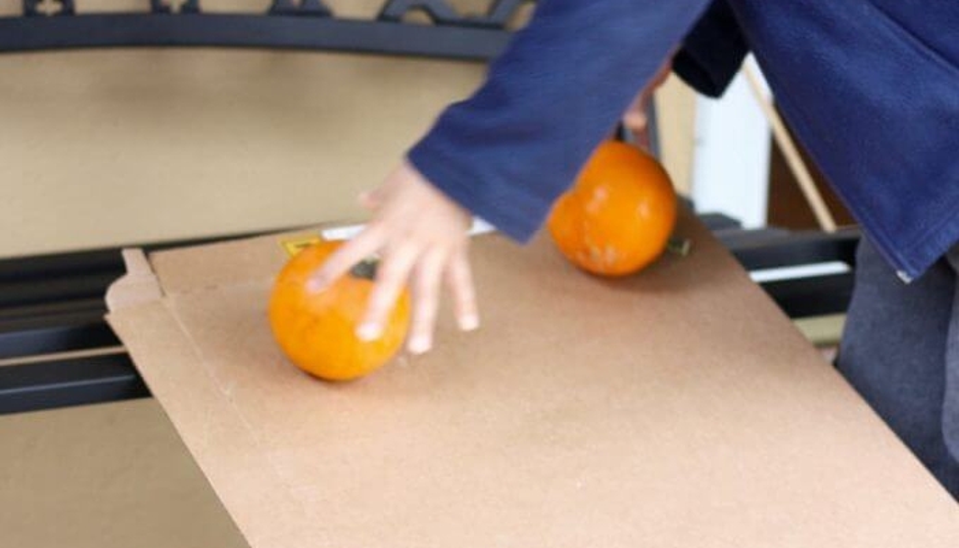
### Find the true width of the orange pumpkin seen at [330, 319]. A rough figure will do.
0.1 m

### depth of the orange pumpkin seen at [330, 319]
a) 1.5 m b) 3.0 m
a

